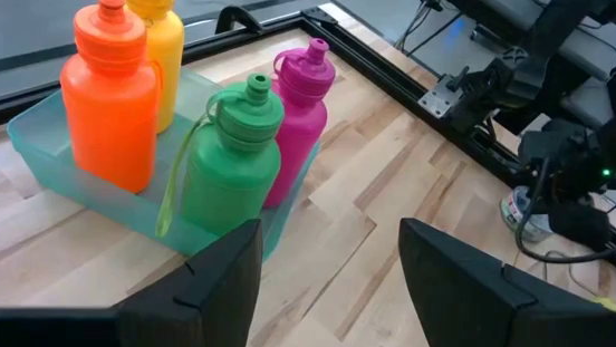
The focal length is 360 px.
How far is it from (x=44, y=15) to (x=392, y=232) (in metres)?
1.951

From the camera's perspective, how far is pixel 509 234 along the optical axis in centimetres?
55.3

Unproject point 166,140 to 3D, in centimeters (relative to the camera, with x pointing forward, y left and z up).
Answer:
(43.6, 17.2, 4.1)

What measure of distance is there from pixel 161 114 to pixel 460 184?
0.463m

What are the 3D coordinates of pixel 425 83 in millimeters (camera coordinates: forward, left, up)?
(767, -249, 192)

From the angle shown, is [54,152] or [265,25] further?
[265,25]

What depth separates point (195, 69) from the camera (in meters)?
0.537

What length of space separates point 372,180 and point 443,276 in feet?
1.470

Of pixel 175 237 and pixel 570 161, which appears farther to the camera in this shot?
pixel 570 161

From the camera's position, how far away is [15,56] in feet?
4.701

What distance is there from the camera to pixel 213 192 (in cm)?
28.1

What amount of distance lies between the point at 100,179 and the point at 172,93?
134mm

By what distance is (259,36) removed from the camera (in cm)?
64.2

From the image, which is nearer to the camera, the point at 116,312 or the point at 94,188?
the point at 116,312

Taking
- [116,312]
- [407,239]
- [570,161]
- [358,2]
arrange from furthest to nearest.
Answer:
[358,2]
[570,161]
[407,239]
[116,312]

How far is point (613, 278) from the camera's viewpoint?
0.574 meters

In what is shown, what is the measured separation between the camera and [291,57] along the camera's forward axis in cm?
30.8

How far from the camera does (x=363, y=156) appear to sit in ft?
1.812

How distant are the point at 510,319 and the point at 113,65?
11.06 inches

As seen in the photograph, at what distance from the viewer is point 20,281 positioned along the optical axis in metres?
0.290

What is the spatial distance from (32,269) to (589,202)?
61.1 cm

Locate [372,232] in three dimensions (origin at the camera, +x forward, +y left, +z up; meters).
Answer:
(0.460, -0.081, -0.075)

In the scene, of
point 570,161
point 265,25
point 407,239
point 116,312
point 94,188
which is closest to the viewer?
point 116,312
